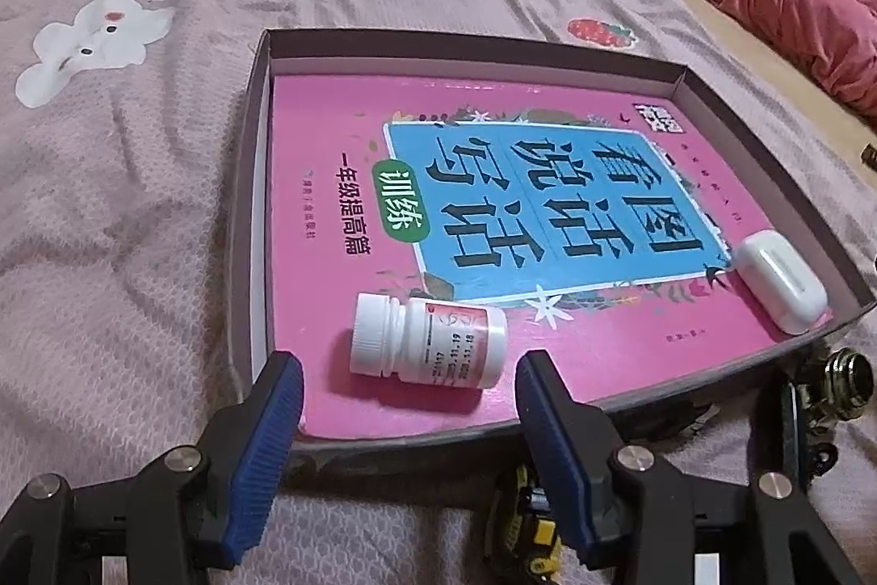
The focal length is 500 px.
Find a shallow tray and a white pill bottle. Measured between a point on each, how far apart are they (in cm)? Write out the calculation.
Shallow tray: at (634, 322), depth ≈ 18.7 cm
White pill bottle: at (429, 342), depth ≈ 14.0 cm
Difference in the image plane ≈ 8.6 cm
Depth difference = 18.7 − 14.0 = 4.7 cm
Total distance = √(difference in the image plane² + depth difference²) = √(8.6² + 4.7²) = 9.8 cm
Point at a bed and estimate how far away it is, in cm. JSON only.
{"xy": [15, 235], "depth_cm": 16.5}
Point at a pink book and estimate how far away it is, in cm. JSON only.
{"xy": [500, 195], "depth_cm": 22.7}
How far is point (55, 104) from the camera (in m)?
0.220
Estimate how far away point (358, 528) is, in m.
0.122
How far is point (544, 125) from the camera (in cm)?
27.5
